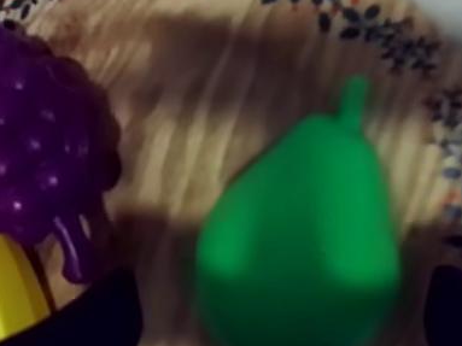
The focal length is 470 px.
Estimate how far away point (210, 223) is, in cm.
13.1
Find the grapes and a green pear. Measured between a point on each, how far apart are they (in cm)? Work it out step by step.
Grapes: pixel (15, 145), depth ≈ 13.2 cm
Green pear: pixel (304, 253), depth ≈ 12.1 cm
Offset across the image ≈ 9.9 cm
Depth offset = 13.2 - 12.1 = 1.1 cm
Total distance = √(offset across the image² + depth offset²) = √(9.9² + 1.1²) = 10.0 cm
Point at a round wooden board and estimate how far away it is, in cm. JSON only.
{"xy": [208, 59], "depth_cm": 17.3}
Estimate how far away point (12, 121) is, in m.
0.132
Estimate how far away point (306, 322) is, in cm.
12.3
